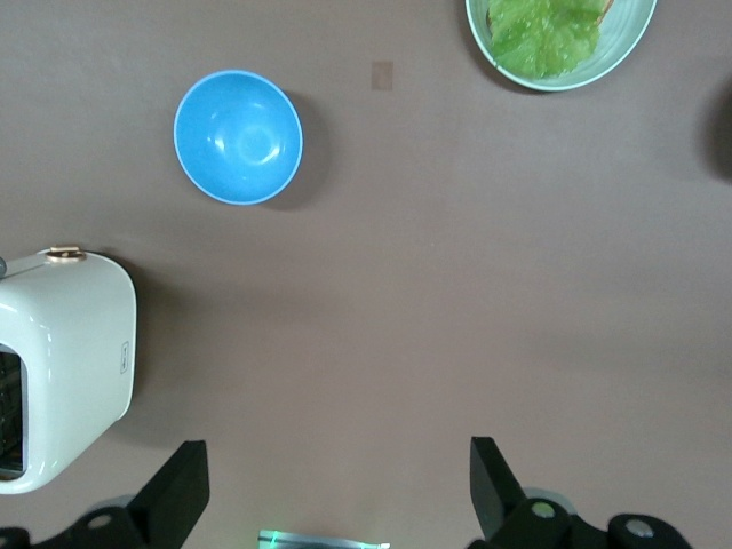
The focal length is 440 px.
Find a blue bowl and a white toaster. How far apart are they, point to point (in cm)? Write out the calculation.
Blue bowl: pixel (237, 130), depth ≈ 49.7 cm
White toaster: pixel (66, 297), depth ≈ 44.2 cm
Offset across the image ≈ 24.2 cm
Depth offset = 49.7 − 44.2 = 5.5 cm
Distance = √(offset across the image² + depth offset²) = √(24.2² + 5.5²) = 24.8 cm
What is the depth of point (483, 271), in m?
0.547
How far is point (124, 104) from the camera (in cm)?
50.2
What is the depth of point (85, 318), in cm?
45.8
